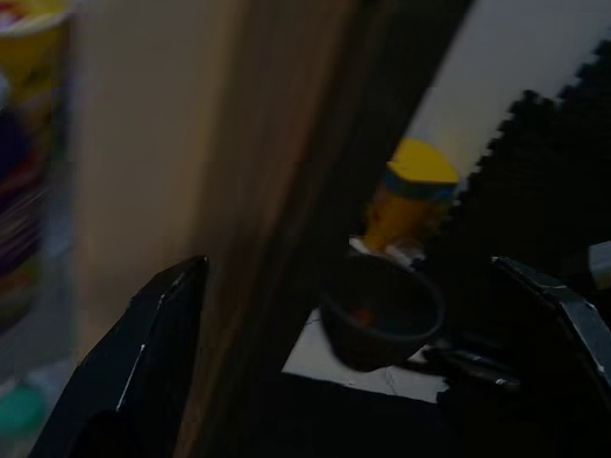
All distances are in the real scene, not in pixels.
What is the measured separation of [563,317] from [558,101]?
951 millimetres

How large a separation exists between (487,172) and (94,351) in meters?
1.002

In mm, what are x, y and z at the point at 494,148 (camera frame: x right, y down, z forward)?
(398, -170, 970)

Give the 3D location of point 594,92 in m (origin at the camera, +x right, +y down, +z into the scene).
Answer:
(0.530, -0.251, 0.833)

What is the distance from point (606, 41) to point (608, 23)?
0.052 m

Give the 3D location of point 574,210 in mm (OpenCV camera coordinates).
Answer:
(507, -34, 863)

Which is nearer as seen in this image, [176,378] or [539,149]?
[176,378]

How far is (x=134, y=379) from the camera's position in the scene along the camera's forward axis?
0.070 metres

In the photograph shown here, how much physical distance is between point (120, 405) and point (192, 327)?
0.029 m

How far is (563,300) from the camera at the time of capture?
8.4cm

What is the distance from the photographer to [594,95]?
32.83 inches

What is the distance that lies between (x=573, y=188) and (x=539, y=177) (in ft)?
0.208

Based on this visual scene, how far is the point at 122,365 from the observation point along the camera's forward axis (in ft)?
0.235

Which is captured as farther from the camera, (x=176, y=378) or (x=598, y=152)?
(x=598, y=152)

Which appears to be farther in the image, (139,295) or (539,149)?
(539,149)

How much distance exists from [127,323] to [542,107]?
990 mm

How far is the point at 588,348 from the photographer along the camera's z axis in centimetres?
7.5

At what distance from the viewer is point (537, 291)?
89 mm

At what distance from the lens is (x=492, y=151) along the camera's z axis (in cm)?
96.8

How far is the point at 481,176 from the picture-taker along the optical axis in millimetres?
985

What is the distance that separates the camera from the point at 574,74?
2.879 ft
